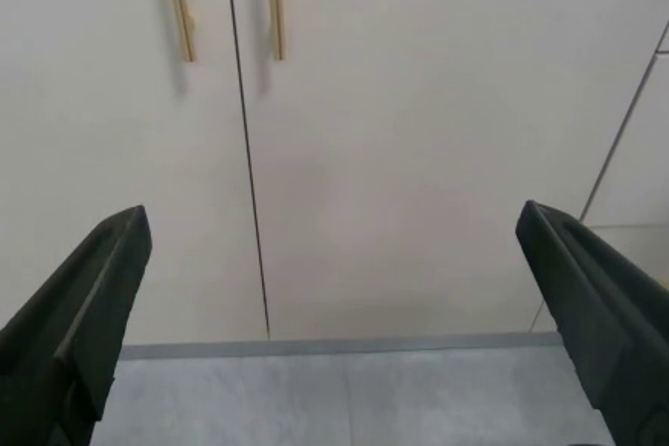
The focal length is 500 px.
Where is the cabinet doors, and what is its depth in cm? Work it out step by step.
Location: (425, 145)
Opposite edges: (252, 151), (607, 151)
Apparent size = 607 - 252 = 355 px
Physical size ~ 37.0 cm
Depth = focal length * physical size / apparent size = 500 * 37.0 / 355 = 52.1 cm
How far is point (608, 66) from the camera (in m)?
0.455
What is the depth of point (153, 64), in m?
0.440
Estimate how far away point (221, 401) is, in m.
0.766
